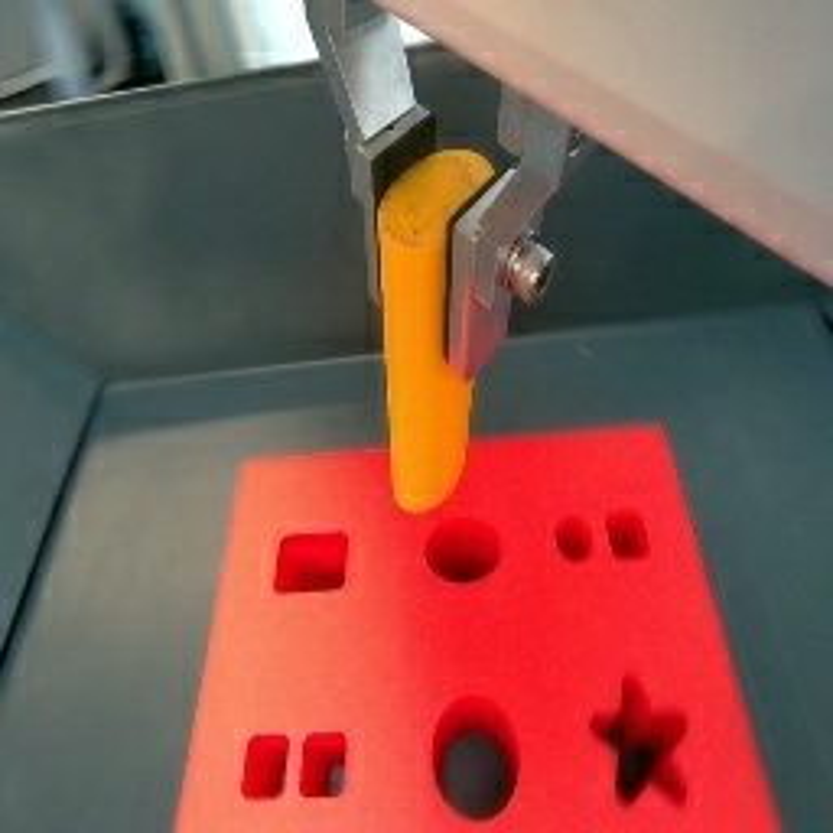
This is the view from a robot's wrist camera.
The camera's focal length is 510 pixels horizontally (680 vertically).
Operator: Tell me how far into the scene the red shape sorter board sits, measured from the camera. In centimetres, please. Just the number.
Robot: 22.1
